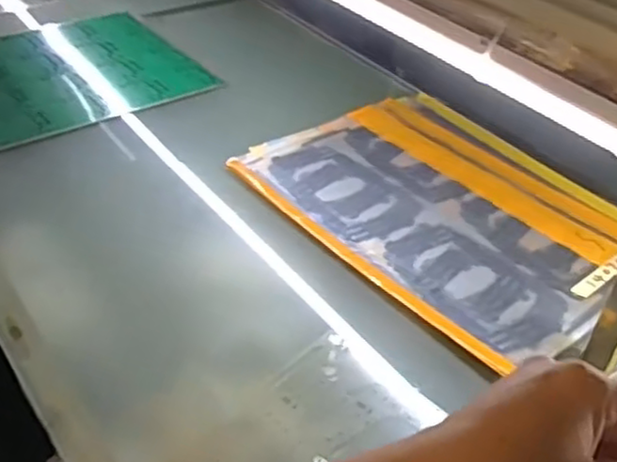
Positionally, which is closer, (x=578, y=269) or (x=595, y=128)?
(x=595, y=128)

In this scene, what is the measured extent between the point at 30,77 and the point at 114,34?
0.21m

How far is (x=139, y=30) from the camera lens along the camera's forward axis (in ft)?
4.36

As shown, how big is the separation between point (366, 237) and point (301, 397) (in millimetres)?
268

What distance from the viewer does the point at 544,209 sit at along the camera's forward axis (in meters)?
0.97

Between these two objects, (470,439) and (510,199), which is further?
(510,199)

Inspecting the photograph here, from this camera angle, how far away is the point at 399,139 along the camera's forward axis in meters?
1.06

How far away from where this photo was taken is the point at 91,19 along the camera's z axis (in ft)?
4.50

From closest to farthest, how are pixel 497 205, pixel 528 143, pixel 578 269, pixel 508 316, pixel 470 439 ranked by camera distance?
pixel 470 439
pixel 508 316
pixel 578 269
pixel 497 205
pixel 528 143

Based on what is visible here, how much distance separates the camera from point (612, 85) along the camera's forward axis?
613 mm

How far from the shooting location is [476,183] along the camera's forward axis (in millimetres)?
994

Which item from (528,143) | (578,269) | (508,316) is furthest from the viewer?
(528,143)

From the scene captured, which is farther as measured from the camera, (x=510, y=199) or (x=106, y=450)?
(x=510, y=199)

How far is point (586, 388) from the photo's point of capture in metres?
0.29

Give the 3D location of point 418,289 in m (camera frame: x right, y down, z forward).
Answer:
(0.128, 0.068, 0.811)

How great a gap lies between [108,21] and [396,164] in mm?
696

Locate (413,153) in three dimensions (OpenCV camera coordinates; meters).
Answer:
(0.157, -0.116, 1.040)

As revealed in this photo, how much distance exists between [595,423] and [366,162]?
74.9 cm

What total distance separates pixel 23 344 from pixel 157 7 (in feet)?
3.02

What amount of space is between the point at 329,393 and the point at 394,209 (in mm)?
320

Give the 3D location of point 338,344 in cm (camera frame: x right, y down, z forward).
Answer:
(3.2, 12.2, 75.4)

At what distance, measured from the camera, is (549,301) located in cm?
81.8

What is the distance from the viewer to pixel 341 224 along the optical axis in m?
0.91
